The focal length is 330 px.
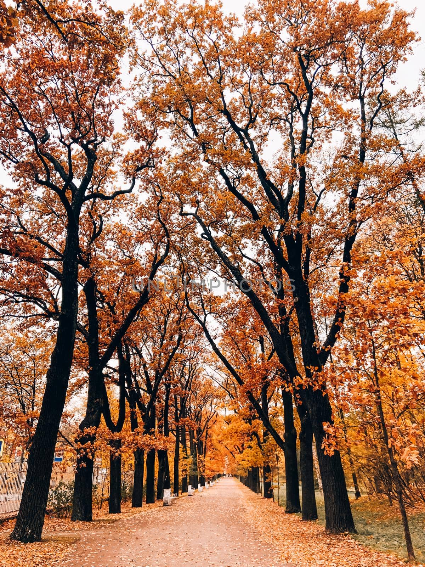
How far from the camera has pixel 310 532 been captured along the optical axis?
29.5ft

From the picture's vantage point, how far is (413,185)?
841 centimetres

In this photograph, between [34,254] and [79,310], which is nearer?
[34,254]

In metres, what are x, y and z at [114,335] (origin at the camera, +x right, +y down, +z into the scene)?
(-3.88, 2.05, 13.04)

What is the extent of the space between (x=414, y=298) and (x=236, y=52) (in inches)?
356

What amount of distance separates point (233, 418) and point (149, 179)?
18.1 metres

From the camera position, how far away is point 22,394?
18203 mm

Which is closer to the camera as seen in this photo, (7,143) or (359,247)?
(7,143)

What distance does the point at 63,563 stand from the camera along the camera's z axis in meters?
6.20

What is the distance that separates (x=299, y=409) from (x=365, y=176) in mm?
7866

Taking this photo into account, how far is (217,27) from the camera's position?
1009cm

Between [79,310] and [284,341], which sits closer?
[284,341]

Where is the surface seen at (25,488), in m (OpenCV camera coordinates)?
(-4.32, 4.74, 7.62)

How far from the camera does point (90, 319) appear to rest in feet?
42.4

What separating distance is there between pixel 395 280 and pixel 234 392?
21.6 meters

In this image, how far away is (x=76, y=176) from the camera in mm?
12383

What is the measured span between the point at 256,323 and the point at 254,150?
24.2 feet

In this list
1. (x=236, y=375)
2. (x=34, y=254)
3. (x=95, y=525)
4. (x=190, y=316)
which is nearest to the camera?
(x=34, y=254)

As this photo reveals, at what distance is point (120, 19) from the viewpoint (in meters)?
5.37

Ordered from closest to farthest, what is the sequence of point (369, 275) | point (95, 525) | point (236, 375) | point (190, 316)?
point (369, 275) → point (95, 525) → point (236, 375) → point (190, 316)

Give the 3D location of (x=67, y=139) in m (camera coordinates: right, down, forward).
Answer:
(-4.44, -4.40, 10.11)

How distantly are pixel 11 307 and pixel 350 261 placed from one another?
1146 centimetres

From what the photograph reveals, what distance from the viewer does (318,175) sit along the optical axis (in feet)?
37.5
